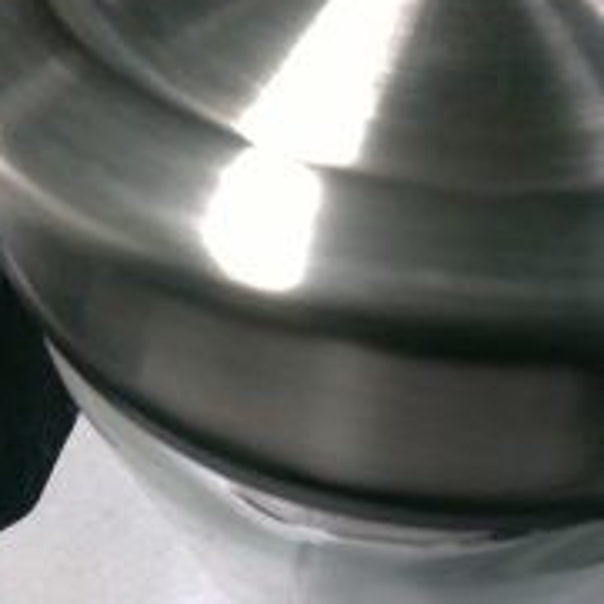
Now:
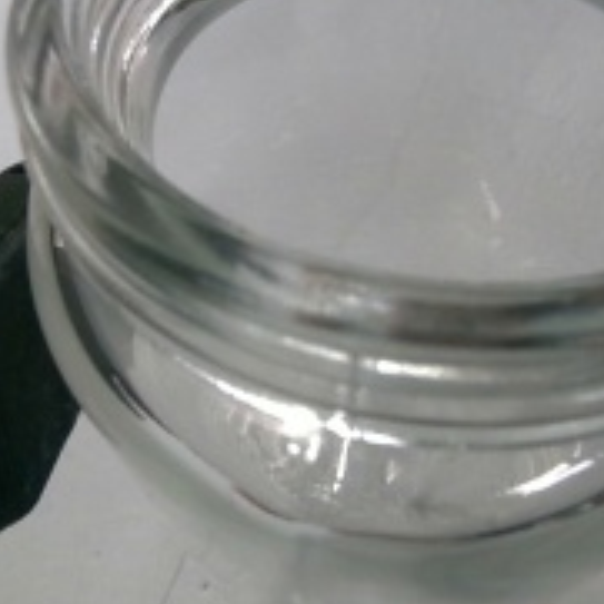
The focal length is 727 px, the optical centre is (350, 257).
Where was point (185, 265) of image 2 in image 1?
moved
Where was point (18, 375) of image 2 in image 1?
on the gripper
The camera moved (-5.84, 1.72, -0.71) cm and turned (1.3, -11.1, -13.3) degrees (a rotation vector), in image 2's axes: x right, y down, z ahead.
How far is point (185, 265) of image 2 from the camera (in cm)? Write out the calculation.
In image 1: it moved, so can't triangulate
Estimated depth: about 7.6 cm
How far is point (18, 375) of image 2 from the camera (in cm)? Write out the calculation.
In image 1: it moves with the camera, so can't triangulate
Estimated depth: about 8.1 cm
